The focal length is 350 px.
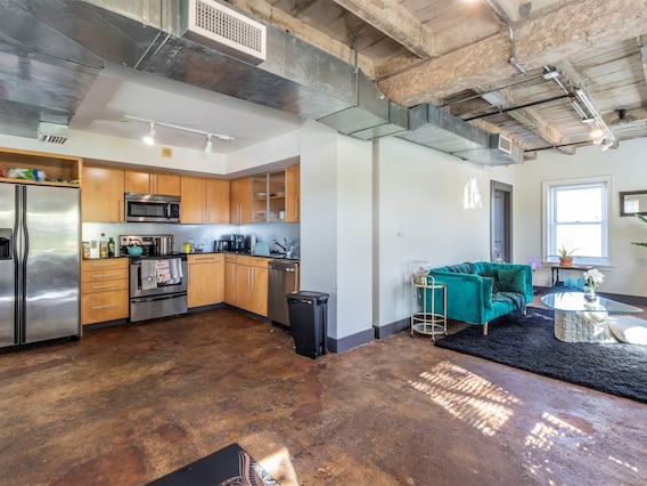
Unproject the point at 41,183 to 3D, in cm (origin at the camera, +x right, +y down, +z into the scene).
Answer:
(-328, -70, 414)

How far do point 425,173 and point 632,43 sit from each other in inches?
97.7

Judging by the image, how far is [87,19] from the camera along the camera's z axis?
5.92ft

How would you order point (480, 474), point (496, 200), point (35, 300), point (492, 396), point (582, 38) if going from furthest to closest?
point (496, 200) > point (35, 300) > point (492, 396) > point (582, 38) > point (480, 474)

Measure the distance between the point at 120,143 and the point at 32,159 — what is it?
1015mm

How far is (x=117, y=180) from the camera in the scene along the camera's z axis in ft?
17.4

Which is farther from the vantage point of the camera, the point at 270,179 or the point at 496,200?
the point at 496,200

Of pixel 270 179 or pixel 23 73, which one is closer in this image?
pixel 23 73

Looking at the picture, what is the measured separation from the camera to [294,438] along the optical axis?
7.59 feet

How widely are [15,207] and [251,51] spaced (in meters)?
3.55

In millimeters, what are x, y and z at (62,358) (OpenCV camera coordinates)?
(-2798, 1237, 3812)

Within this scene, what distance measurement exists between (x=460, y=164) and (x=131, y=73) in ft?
16.0

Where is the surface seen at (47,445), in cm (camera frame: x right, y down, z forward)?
(-178, 130, 229)

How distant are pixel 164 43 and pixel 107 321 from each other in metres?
4.25

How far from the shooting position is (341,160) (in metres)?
3.96

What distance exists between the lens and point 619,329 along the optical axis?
4.33 meters

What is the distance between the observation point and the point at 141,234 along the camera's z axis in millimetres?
5805

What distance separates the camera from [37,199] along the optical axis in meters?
4.09

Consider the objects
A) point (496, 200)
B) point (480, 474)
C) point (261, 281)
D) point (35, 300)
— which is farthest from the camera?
point (496, 200)

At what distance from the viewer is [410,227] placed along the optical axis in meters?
4.80

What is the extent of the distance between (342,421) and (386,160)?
3.09 m

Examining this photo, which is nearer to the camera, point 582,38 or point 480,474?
point 480,474

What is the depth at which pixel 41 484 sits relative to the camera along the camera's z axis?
6.36ft
